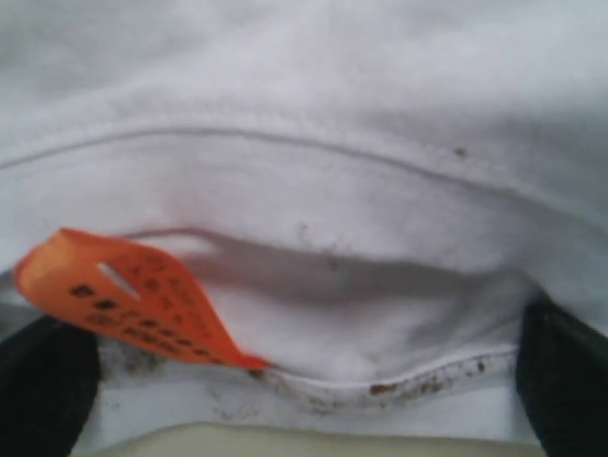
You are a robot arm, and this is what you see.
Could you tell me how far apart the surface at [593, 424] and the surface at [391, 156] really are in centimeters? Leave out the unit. 5.7
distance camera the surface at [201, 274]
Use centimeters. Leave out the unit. 11.0
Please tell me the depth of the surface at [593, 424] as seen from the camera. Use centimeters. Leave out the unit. 9.5
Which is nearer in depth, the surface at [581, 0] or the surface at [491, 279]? surface at [581, 0]
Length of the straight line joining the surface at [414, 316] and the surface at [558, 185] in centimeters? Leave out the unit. 3.7
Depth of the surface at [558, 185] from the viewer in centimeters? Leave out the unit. 9.5
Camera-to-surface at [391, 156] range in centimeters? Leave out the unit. 9.3
